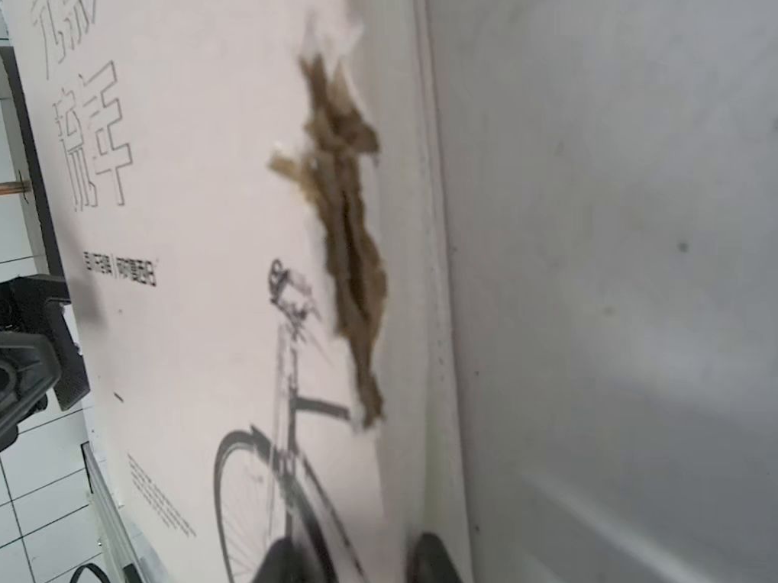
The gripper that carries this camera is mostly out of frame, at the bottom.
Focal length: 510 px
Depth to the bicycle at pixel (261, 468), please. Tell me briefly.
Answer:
The bicycle at pixel (261, 468) sits about 11.8 centimetres away.
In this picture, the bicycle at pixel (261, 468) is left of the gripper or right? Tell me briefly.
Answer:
Left for the bicycle at pixel (261, 468).
